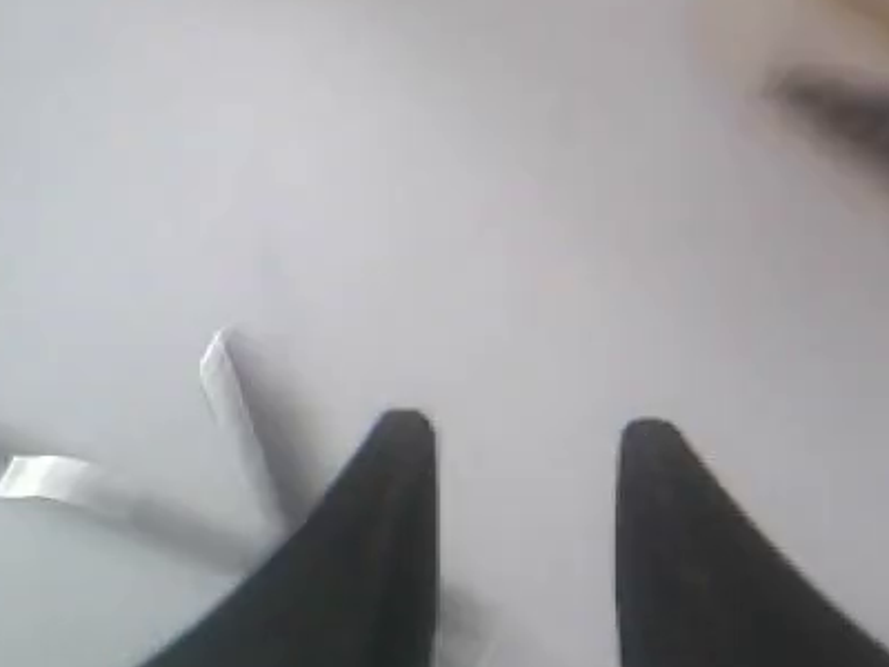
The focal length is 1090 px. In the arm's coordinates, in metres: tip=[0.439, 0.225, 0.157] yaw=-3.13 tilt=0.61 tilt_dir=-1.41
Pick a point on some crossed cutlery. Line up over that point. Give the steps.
Crossed cutlery: pixel (118, 481)
Where the gripper would land: (582, 531)
Gap right in the picture ≈ -0.117 m
Gap up in the picture ≈ 0.011 m
Picture right, in the arm's axes = (cos(yaw), sin(yaw)) = (cos(-3.13), sin(-3.13)) = (-1.000, -0.012)
Picture up, in the arm's axes = (-sin(yaw), cos(yaw)) = (0.012, -1.000)
Move = gap right · picture right + gap up · picture up = -0.117 · (-1.000, -0.012) + 0.011 · (0.012, -1.000) = (0.117, -0.010) m
Goal = tip + move = (0.439, 0.225) + (0.117, -0.010) = (0.556, 0.215) m
Distance to move = √(0.117² + (-0.010)²) = 0.117 m
Lined up to begin with (within 0.02 m)? 0.117 ≥ 0.02, so no
